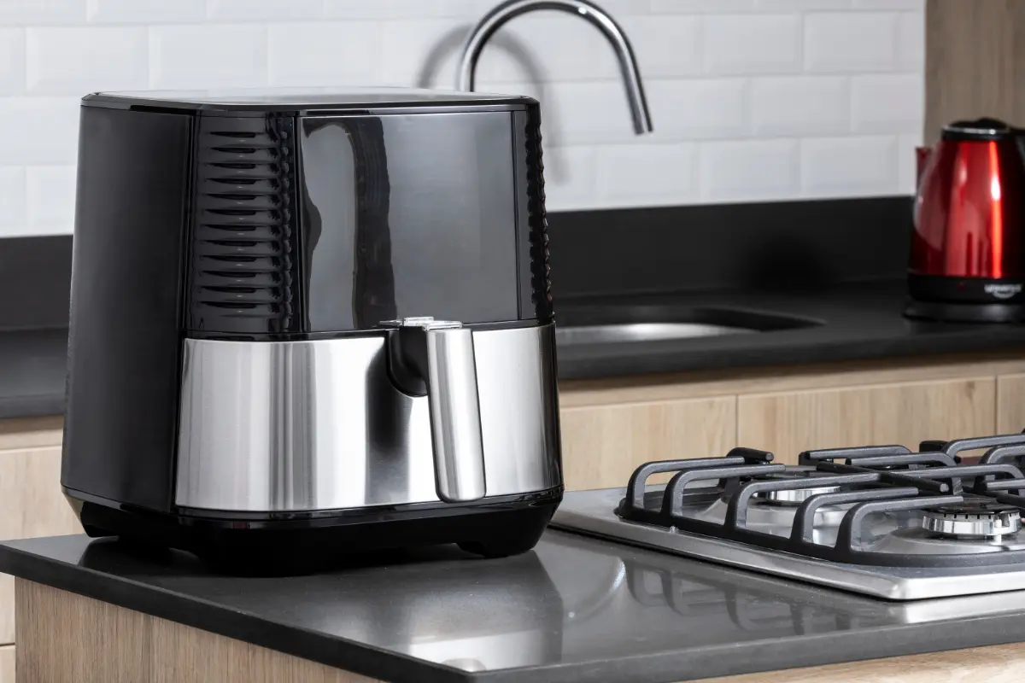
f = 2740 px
I'd like the distance from the camera to the air fryer base at (x=327, y=532).
1.98m
Which one is more distant from the lens: the burner cap at (x=973, y=519) or the kettle lid at (x=977, y=129)?
the kettle lid
Measure the straight-line distance from the air fryer base at (x=327, y=532) to the black air fryer body at (x=312, y=323).
0.15m
Distance from camera: which is greater, the air fryer lid at (x=301, y=99) or the spot at pixel (x=957, y=53)?
the spot at pixel (x=957, y=53)
Can you tell if the black air fryer body is more than 3.9m away from the camera?
no
Can you see whether the spot at pixel (x=729, y=2) or the spot at pixel (x=155, y=145) is farther from the camera?
the spot at pixel (x=729, y=2)
